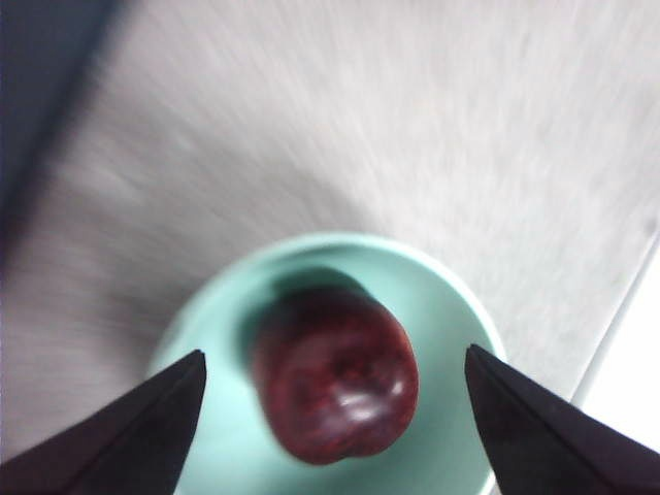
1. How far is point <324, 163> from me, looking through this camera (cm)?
Roughly 19.8 centimetres.
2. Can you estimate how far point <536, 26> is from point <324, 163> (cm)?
Roughly 11.4 centimetres.
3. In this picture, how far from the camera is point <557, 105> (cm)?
Roughly 21.5 centimetres.
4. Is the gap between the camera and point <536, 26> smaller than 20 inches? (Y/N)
Y.
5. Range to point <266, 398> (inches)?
Roughly 6.1 inches.
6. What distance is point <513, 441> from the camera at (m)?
Roughly 0.095 metres.
